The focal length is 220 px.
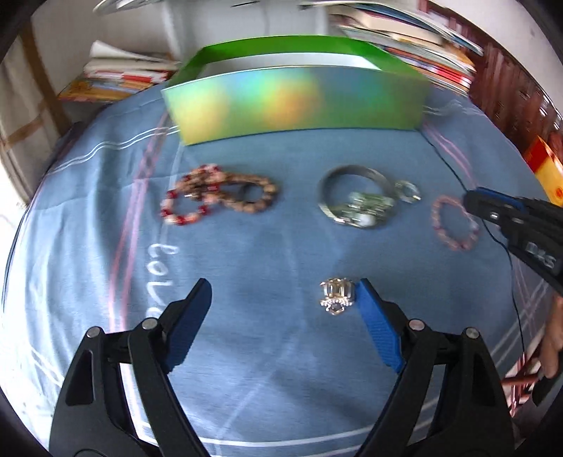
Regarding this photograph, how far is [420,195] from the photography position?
6.33 inches

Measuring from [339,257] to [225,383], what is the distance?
107 mm

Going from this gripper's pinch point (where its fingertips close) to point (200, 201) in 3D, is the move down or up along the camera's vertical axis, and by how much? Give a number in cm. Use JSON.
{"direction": "up", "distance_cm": 5.2}

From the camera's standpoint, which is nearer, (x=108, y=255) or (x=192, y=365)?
(x=192, y=365)

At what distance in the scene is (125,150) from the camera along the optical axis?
0.223 metres

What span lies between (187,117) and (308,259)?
16.9 cm

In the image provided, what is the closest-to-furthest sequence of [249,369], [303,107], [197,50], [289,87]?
[249,369]
[289,87]
[303,107]
[197,50]

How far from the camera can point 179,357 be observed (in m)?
0.064

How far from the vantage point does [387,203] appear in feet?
0.476

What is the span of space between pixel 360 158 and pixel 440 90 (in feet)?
1.120

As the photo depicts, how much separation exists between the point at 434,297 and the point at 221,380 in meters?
0.146

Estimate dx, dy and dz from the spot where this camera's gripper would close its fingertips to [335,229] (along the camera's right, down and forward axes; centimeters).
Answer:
(3.8, -3.1, 1.8)

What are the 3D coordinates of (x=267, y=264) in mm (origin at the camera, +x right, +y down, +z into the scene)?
(-8, 26, 137)

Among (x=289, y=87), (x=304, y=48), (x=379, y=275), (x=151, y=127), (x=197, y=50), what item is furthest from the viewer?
(x=197, y=50)

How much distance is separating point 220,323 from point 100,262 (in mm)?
125

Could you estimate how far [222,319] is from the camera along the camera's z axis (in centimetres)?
11.8

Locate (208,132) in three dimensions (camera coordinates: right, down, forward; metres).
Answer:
(-0.074, -0.092, 0.197)

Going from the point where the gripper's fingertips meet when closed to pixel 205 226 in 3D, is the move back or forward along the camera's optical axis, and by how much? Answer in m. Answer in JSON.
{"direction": "forward", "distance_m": 0.023}

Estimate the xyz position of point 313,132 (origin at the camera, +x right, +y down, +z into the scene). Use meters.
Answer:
(0.034, -0.094, 0.209)

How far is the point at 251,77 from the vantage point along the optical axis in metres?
0.152

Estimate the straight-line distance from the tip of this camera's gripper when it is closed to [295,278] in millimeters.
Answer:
9

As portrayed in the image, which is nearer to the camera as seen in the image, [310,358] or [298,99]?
[310,358]

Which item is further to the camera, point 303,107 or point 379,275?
point 303,107

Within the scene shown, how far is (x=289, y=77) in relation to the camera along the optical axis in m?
0.156

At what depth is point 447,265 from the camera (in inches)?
4.93

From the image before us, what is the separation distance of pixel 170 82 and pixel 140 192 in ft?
0.367

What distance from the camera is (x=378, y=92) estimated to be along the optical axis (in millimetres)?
169
